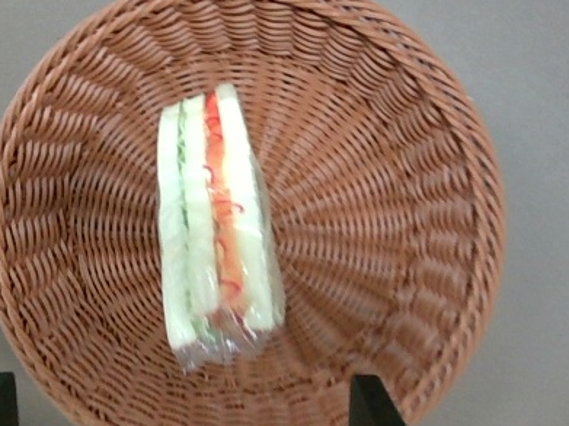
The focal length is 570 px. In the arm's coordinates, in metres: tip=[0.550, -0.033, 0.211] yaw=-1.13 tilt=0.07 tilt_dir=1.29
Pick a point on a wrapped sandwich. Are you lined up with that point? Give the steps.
Wrapped sandwich: pixel (214, 227)
Spot straight below the gripper: (209, 300)
Error right in the image ≈ 0.001 m
Error up in the image ≈ 0.028 m
Image right, in the arm's axes = (cos(yaw), sin(yaw)) = (cos(-1.13), sin(-1.13)) = (0.427, -0.904)
Image up, in the arm's axes = (-sin(yaw), cos(yaw)) = (0.904, 0.427)
Move = error right × image right + error up × image up = 0.001 × (0.427, -0.904) + 0.028 × (0.904, 0.427) = (0.026, 0.011) m
New position = tip + move = (0.550, -0.033) + (0.026, 0.011) = (0.576, -0.022) m
Length of the move = √(0.026² + 0.011²) = 0.028 m
Lined up (within 0.02 m)? 0.028 ≥ 0.02, so no
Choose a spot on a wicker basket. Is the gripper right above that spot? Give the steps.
Wicker basket: pixel (400, 137)
Spot straight below the gripper: (209, 300)
Error right in the image ≈ 0.107 m
Error up in the image ≈ 0.068 m
Image right, in the arm's axes = (cos(yaw), sin(yaw)) = (cos(-1.13), sin(-1.13)) = (0.427, -0.904)
Image up, in the arm's axes = (-sin(yaw), cos(yaw)) = (0.904, 0.427)
Move = error right × image right + error up × image up = 0.107 × (0.427, -0.904) + 0.068 × (0.904, 0.427) = (0.107, -0.068) m
New position = tip + move = (0.550, -0.033) + (0.107, -0.068) = (0.657, -0.101) m
Length of the move = √(0.107² + (-0.068)²) = 0.127 m
Lined up (within 0.02 m)? 0.127 ≥ 0.02, so no
